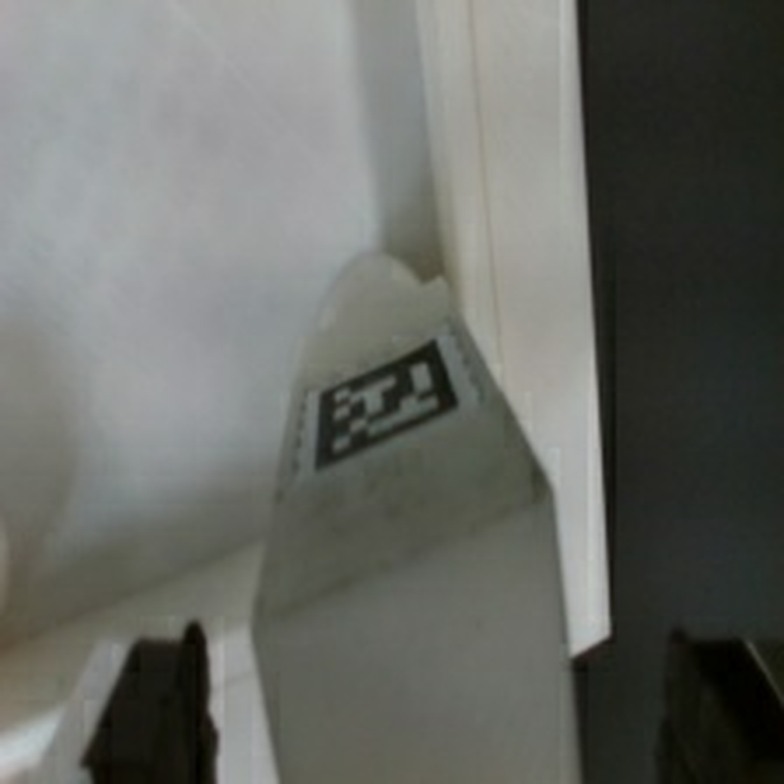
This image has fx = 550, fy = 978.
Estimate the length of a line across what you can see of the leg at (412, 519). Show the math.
Actual size ≈ 3.5 cm
Edges: (274, 519), (554, 519)
Size in the image = 554 - 274 = 280 px
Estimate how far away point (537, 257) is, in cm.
11.9
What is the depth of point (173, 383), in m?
0.141
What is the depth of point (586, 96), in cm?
14.1
